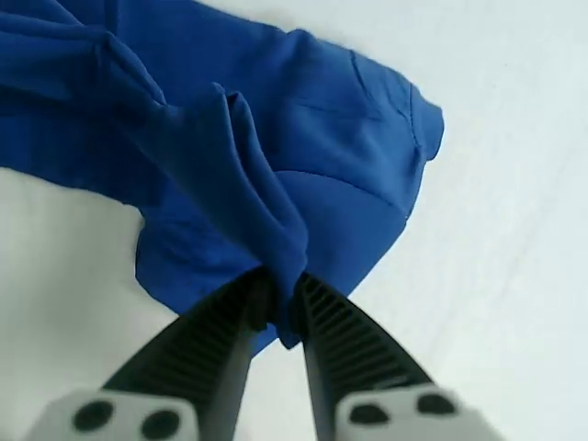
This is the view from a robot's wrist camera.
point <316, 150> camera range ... 23.7 cm.
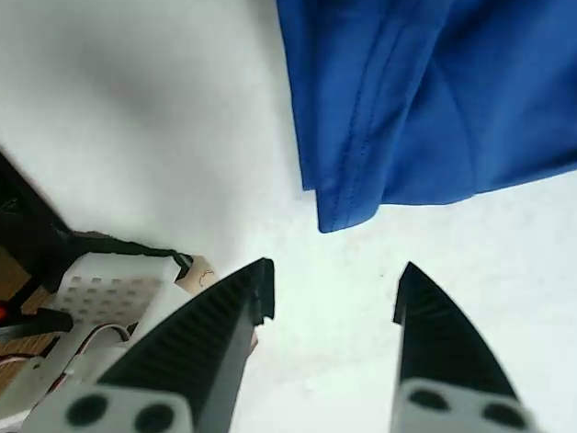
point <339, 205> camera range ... 19.2 cm.
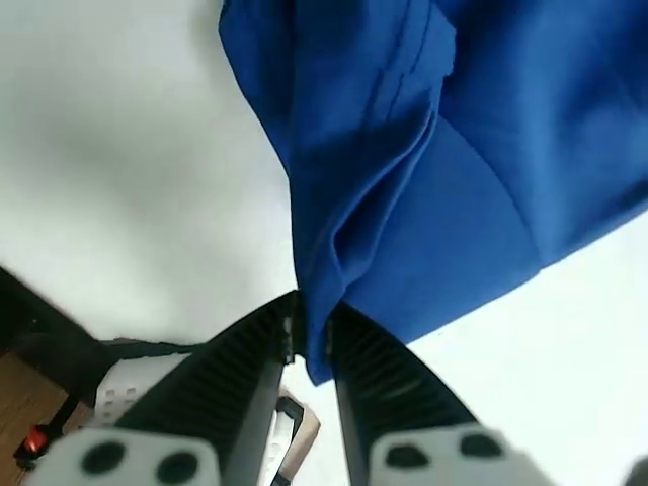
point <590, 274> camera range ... 19.2 cm.
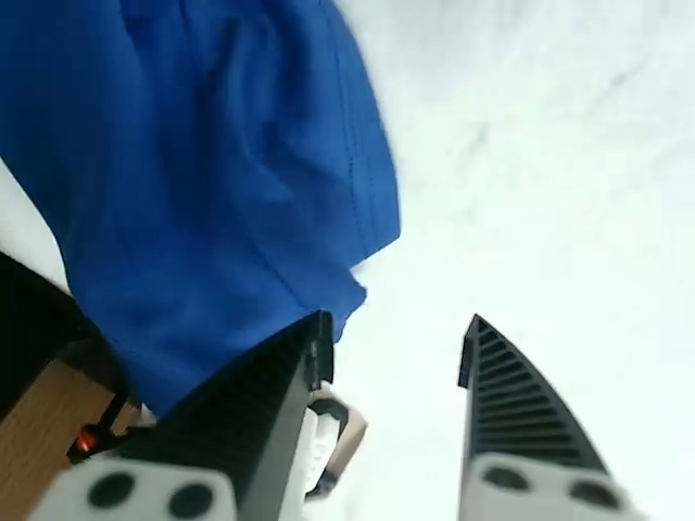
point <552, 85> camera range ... 15.7 cm.
